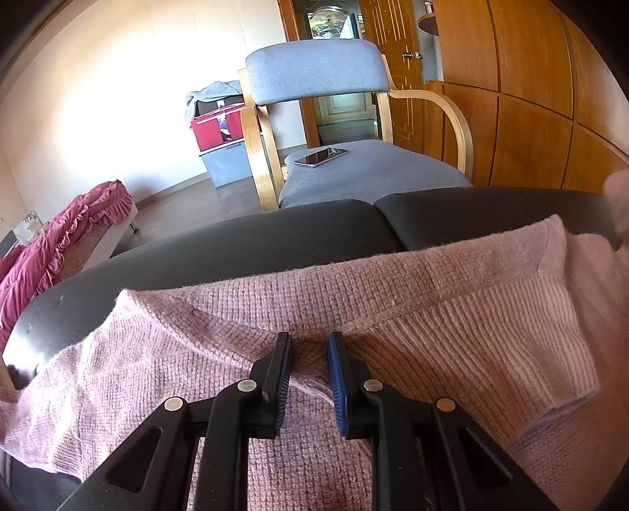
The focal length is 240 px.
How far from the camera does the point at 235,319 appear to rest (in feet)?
0.440

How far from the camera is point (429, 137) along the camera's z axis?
120.3 cm

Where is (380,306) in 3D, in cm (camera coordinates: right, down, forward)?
(3.7, 1.7, 12.2)

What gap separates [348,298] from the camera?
129 millimetres

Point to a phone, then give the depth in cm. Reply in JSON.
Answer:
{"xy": [320, 157], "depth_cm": 61.2}

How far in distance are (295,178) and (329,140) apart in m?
2.364

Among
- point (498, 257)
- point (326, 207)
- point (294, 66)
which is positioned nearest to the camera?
point (498, 257)

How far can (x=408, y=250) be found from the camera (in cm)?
19.3

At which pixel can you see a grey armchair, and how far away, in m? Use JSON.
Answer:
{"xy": [314, 74], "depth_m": 0.577}

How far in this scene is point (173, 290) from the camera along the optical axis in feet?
0.495

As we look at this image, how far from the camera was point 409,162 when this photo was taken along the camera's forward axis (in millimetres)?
523

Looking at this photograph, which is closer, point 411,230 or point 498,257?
point 498,257

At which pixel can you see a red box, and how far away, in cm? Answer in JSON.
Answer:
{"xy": [216, 130], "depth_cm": 151.8}

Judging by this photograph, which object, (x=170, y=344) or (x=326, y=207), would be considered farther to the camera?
(x=326, y=207)

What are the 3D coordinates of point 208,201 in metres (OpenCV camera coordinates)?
(-0.767, -0.555, 1.682)

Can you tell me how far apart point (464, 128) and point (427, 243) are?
477mm

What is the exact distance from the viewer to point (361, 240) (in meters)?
0.206

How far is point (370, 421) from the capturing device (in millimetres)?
63

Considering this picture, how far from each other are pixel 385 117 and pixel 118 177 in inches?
97.63

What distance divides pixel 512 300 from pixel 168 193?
261.5 centimetres

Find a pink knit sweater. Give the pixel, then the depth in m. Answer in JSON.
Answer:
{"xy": [432, 314], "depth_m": 0.114}
